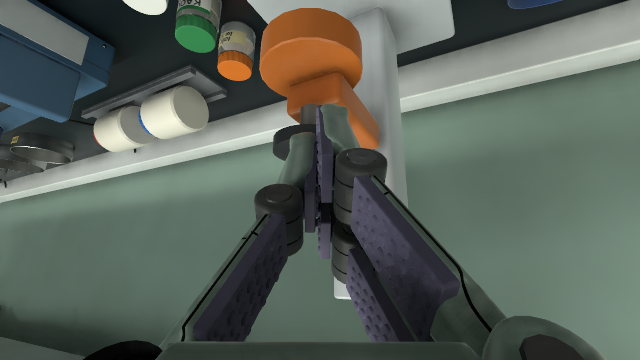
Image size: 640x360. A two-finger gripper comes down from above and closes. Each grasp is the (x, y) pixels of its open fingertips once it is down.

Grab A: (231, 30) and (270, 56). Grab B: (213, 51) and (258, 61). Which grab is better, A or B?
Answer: B

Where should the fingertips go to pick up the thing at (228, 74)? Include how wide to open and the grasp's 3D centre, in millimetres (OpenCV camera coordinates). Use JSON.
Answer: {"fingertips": [[212, 50], [259, 60]], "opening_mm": 76, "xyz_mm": [-140, -208, 514]}

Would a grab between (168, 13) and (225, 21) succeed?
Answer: Yes

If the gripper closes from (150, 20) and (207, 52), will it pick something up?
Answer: No

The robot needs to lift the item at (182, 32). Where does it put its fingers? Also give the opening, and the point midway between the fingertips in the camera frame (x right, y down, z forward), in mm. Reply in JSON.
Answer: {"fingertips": [[168, 13], [225, 31]], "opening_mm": 78, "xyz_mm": [-177, -228, 446]}

